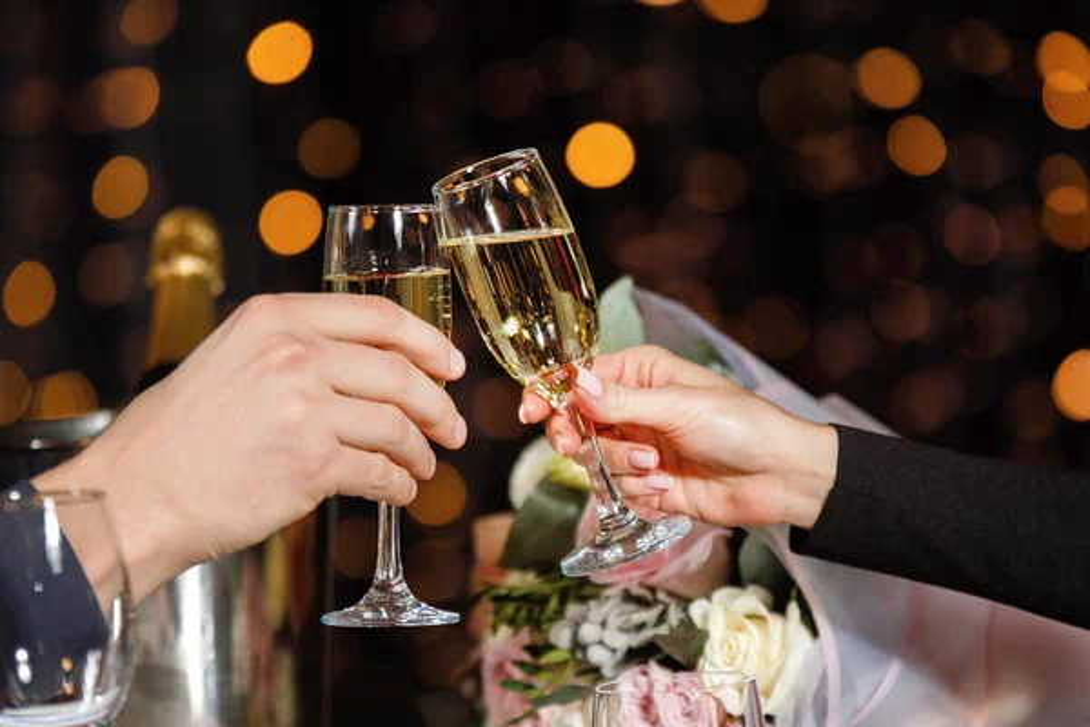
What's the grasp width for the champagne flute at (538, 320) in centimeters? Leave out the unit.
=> 5.6
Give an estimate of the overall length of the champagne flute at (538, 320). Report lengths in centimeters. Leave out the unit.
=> 20.5
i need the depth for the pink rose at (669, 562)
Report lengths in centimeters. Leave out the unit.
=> 109.2
